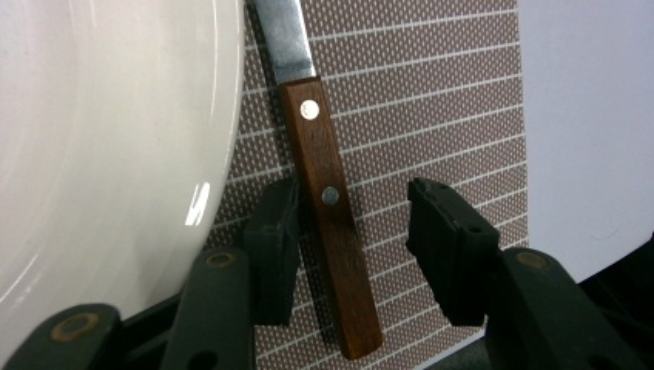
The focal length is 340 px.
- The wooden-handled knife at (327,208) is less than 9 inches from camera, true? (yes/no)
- Yes
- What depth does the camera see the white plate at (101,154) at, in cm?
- 7 centimetres
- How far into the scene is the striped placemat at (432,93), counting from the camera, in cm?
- 13 centimetres
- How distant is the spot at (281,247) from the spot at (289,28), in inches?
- 3 inches
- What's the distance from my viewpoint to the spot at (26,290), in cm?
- 6 centimetres
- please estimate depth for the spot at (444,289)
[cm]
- 8 centimetres
